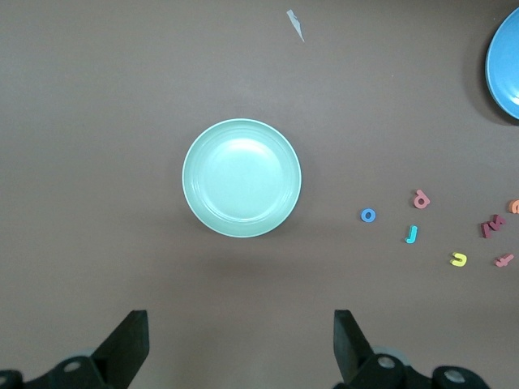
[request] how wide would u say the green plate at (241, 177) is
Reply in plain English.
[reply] Best guess: 19.9 centimeters.
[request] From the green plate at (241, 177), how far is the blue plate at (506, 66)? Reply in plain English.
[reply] Estimated: 47.9 centimeters.
